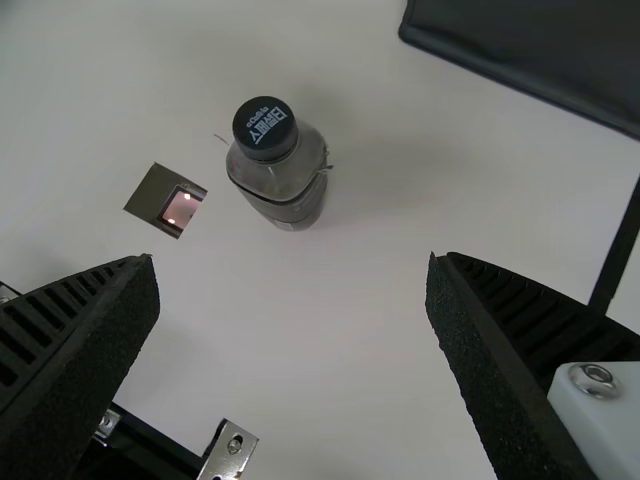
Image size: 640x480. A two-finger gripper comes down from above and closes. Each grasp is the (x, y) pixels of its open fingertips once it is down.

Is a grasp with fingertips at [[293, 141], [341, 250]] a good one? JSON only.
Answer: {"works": false, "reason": "finger_hits_object"}

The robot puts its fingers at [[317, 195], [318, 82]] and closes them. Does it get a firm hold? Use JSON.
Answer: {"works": false, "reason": "slips"}

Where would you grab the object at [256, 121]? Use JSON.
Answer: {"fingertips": [[229, 189], [325, 121]]}

